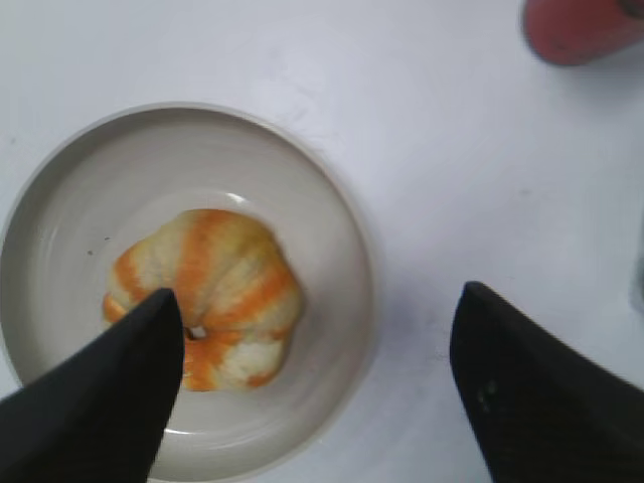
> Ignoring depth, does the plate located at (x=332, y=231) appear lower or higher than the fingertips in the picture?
Higher.
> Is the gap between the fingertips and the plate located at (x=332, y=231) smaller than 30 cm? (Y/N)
Y.
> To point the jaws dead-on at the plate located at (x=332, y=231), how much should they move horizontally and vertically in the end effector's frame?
Right by 1.0 cm and down by 4.8 cm.
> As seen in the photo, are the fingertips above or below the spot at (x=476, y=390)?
Above.
